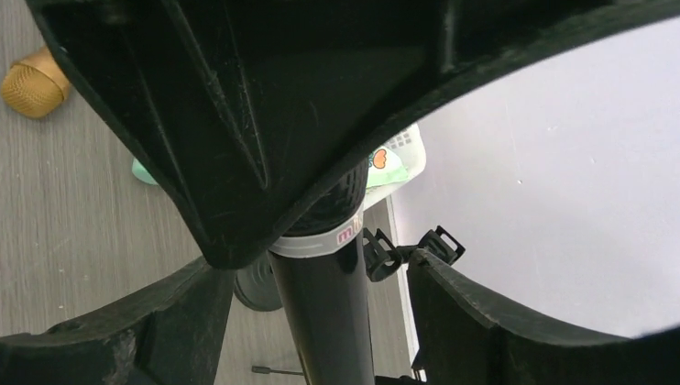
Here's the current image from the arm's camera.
Input: Please report the distance between the lens and pixel (x=433, y=192). Give it in cm.
Output: 73.7 centimeters
Input: What's the depth of pixel (x=39, y=330) in this frame? Give it in cm.
Output: 35.2 centimeters
Input: Can you tell how far pixel (x=621, y=288) is from the camera? Give it in cm.
Output: 53.2 centimeters
Input: Who's closer to the camera, pixel (x=619, y=237) or pixel (x=425, y=229)?
Output: pixel (x=619, y=237)
Input: dist pixel (x=433, y=192) to pixel (x=10, y=77)? Give it in cm.
Output: 61.8 centimeters
